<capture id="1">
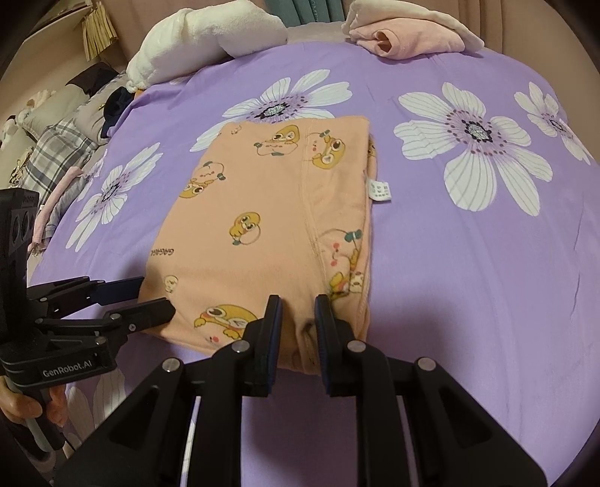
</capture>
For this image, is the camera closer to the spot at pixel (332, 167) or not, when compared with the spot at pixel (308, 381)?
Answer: no
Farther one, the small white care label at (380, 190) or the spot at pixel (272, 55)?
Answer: spot at pixel (272, 55)
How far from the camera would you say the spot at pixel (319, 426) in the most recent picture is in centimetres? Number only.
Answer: 9.4
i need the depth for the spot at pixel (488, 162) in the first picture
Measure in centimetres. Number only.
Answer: 16.7
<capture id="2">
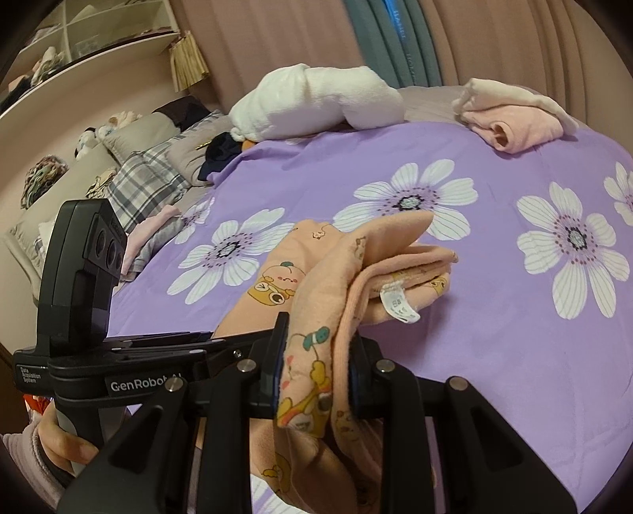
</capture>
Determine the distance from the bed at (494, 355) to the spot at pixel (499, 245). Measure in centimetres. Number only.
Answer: 15.4
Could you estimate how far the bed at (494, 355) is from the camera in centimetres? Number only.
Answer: 16.3
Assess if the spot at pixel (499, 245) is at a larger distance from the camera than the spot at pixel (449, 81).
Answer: no
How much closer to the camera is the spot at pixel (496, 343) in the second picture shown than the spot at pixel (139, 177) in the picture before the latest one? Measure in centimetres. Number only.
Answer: 13.4
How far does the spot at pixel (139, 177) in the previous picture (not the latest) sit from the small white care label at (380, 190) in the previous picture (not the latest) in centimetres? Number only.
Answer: 36.5
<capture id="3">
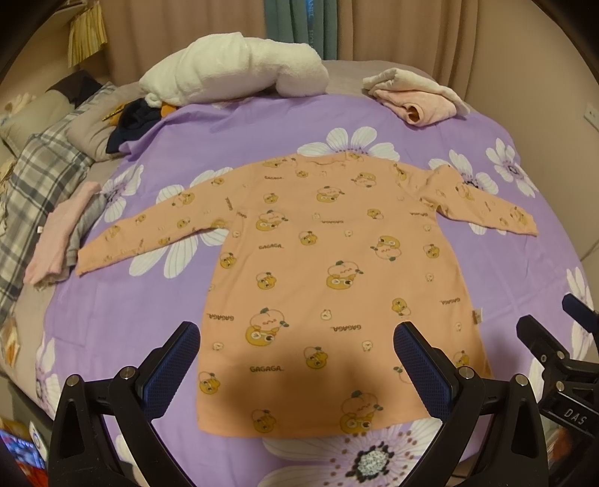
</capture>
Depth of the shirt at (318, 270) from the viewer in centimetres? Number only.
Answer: 29.5
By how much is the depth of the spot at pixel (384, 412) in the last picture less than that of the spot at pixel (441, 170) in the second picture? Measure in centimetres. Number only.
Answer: 20.2
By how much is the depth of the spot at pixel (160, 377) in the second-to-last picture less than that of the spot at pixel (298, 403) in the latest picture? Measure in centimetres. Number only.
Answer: 12.8
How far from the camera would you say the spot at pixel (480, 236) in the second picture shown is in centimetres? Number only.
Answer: 27.1
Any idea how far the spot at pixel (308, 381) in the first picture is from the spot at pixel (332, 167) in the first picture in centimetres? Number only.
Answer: 14.4
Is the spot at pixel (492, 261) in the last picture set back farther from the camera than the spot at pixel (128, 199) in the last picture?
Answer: no
